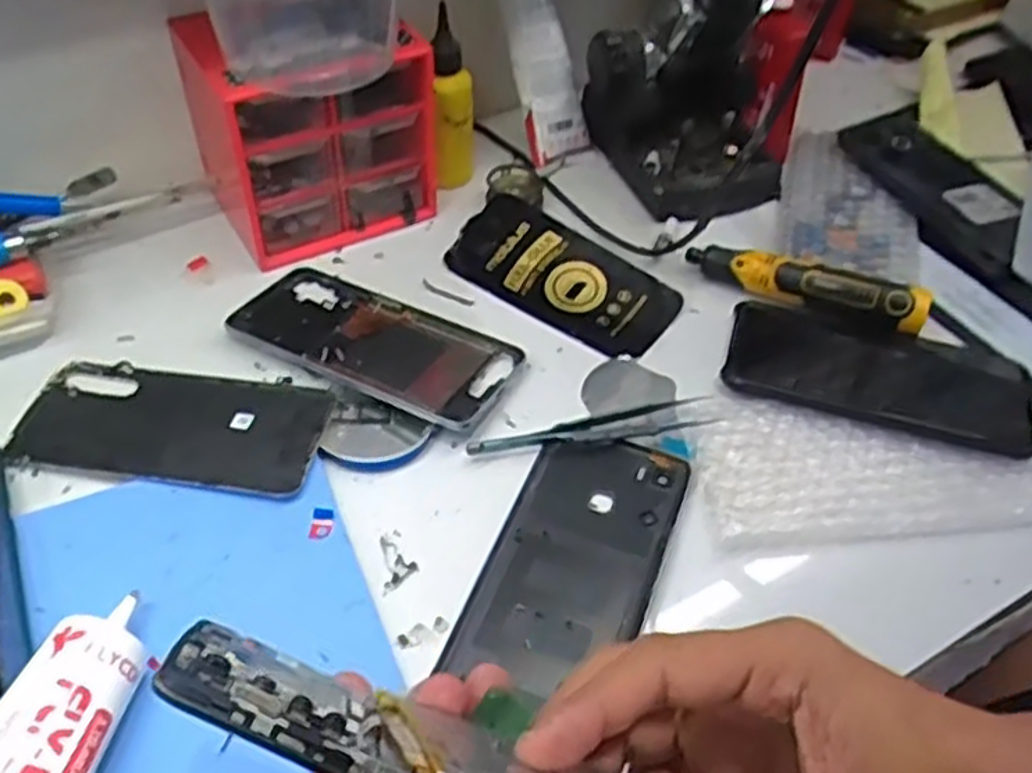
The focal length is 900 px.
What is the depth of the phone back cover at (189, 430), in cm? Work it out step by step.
Opposite edges: (26, 407), (318, 445)
Real size ~ 15.1 cm
Size in pixels = sqrt((318 - 26)**2 + (445 - 407)**2) = 294 px
Depth = focal length * real size / size in pixels = 900 * 15.1 / 294 = 46.2 cm
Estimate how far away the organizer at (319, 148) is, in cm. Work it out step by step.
Opposite edges: (191, 124), (435, 124)
Real size ~ 15.0 cm
Size in pixels = 435 - 191 = 244 px
Depth = focal length * real size / size in pixels = 900 * 15.0 / 244 = 55.3 cm
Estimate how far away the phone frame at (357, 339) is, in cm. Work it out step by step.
Opposite edges: (253, 297), (500, 395)
Real size ~ 15.1 cm
Size in pixels = sqrt((500 - 253)**2 + (395 - 297)**2) = 266 px
Depth = focal length * real size / size in pixels = 900 * 15.1 / 266 = 51.1 cm
